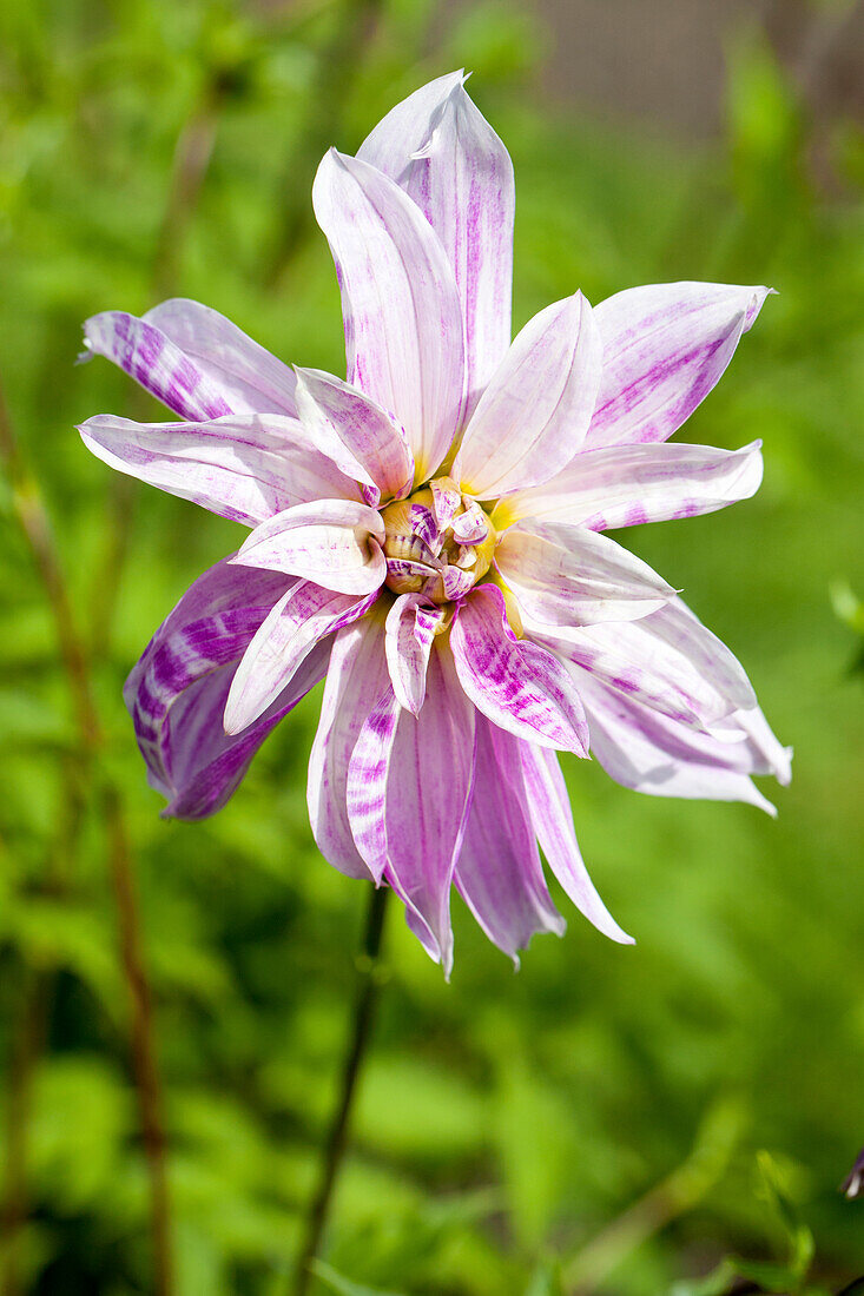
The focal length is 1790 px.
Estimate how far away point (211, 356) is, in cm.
29.8
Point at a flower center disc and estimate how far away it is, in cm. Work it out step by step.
Location: (436, 542)
Edge pixels: (429, 599), (447, 477)
Size in the image = √((447 − 429)² + (599 − 477)²) = 123 px
True size ≈ 2.1 cm
Depth = focal length × true size ÷ size in the image = 1790 × 2.1 ÷ 123 = 30.6 cm
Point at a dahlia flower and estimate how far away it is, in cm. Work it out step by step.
Location: (442, 540)
Edge pixels: (384, 118), (501, 947)
Size in the image = √((501 − 384)² + (947 − 118)²) = 837 px
True size ≈ 13.9 cm
Depth = focal length × true size ÷ size in the image = 1790 × 13.9 ÷ 837 = 29.7 cm
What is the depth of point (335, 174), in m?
0.290
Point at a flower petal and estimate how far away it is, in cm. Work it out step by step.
Location: (459, 205)
Edge pixels: (424, 86), (498, 365)
Size in the image = √((498 − 424)² + (365 − 86)²) = 289 px
True size ≈ 4.9 cm
Depth = focal length × true size ÷ size in the image = 1790 × 4.9 ÷ 289 = 30.3 cm
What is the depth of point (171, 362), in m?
0.289
